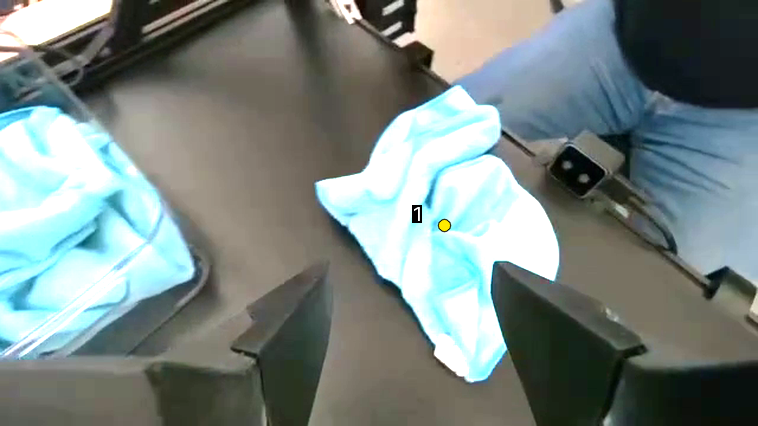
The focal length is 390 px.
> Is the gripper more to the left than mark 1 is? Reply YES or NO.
YES
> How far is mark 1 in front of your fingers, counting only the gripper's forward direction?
Roughly 191 millimetres
